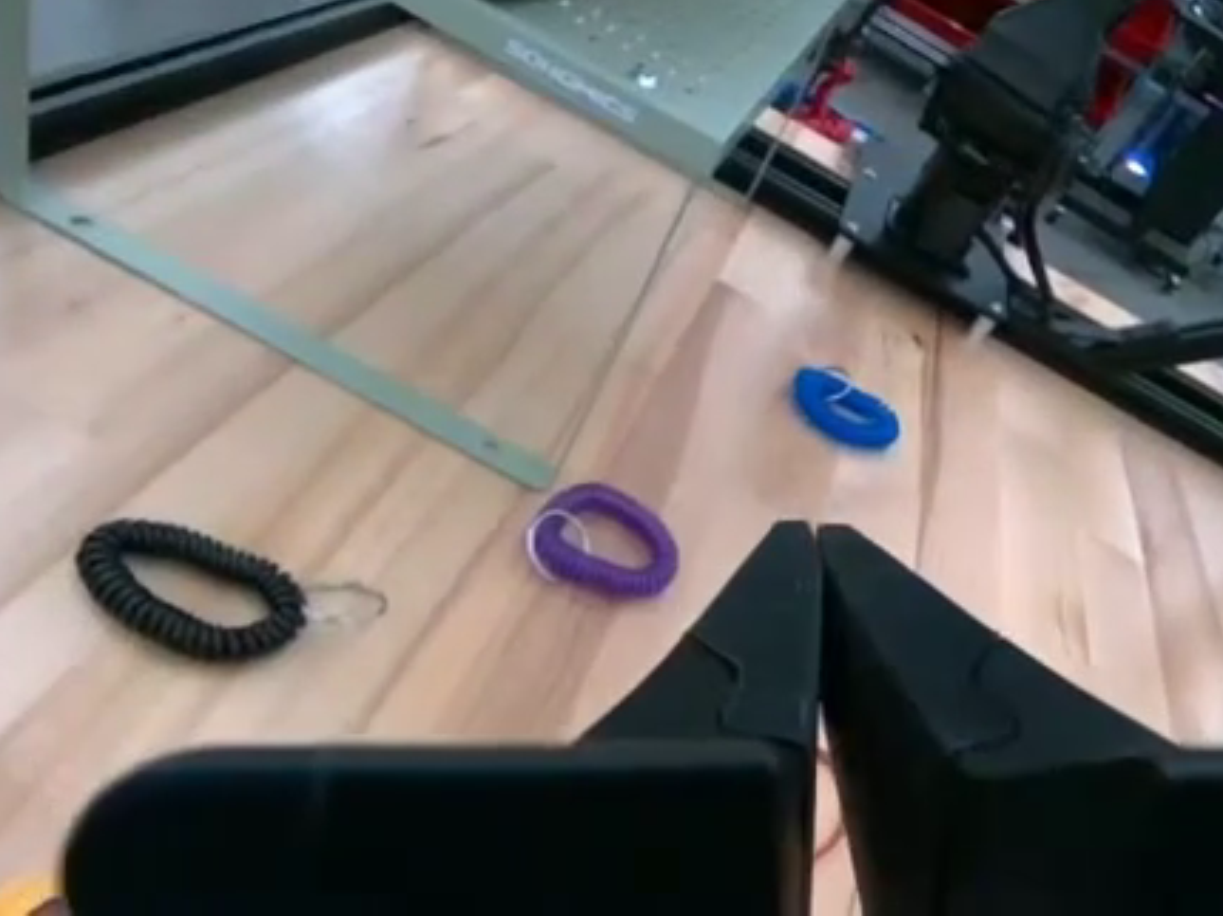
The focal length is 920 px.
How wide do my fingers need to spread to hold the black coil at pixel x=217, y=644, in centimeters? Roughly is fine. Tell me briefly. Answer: The width of the black coil at pixel x=217, y=644 is 3 centimeters.
